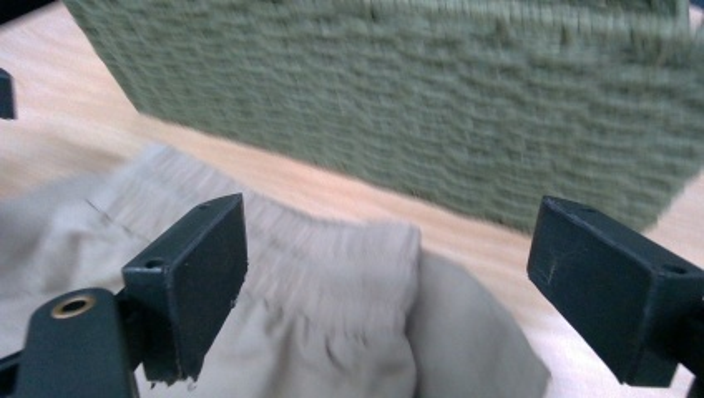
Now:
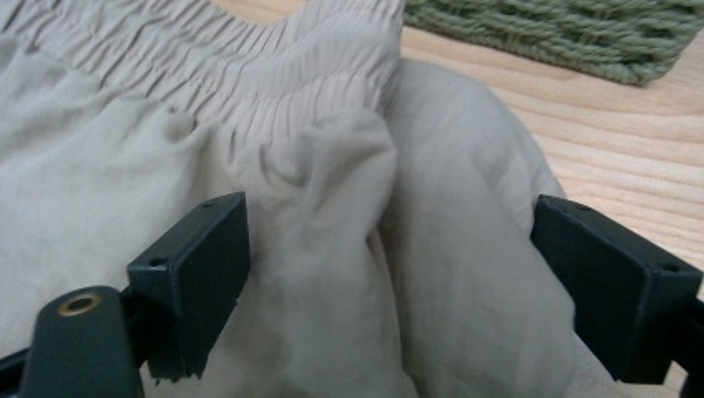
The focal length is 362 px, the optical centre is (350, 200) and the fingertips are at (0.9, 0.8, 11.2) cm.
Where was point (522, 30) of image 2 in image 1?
[513, 216]
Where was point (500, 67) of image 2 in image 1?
[499, 243]
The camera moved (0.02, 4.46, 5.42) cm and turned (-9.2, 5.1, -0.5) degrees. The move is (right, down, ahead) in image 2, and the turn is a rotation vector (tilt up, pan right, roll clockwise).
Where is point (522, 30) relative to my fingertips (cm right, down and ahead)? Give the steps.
Match in image 1: (513, 216)
Lens distortion: small
Without the rotation = (513, 216) rotated by (9.2, -5.1, 0.5) degrees = (476, 159)
Parallax in y = 159 − 30 = 129 px
Pixels from centre = 159 − 200 = -41 px
Depth = (focal length × move down − pixels from centre × move ahead) / parallax = (362 × 4.46 − (-41) × 5.42) / 129 = (1614.52 − (-222.22)) / 129 = 1836.74 / 129 = 14.2 cm
Right of the camera = (x − centre x) × depth / focal length = (522 − 350) × 14.2 / 362 = 6.7 cm
Down from the camera = (y − centre y) × depth / focal length = (30 − 200) × 14.2 / 362 = -6.7 cm
From the fingertips = (right, down, depth) − fingertips = (6.7, -6.7, 14.2) − (0.9, 0.8, 11.2) = (5.8, -7.5, 3.0) cm
Between the fingers? no
